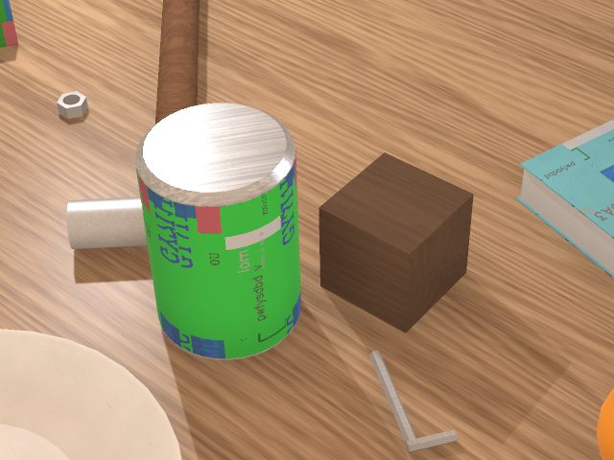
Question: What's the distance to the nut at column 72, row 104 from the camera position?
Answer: 29.9 inches

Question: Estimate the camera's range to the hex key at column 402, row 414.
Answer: 22.7 inches

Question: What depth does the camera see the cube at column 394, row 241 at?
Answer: 23.3 inches

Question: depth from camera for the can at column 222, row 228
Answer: 21.6 inches

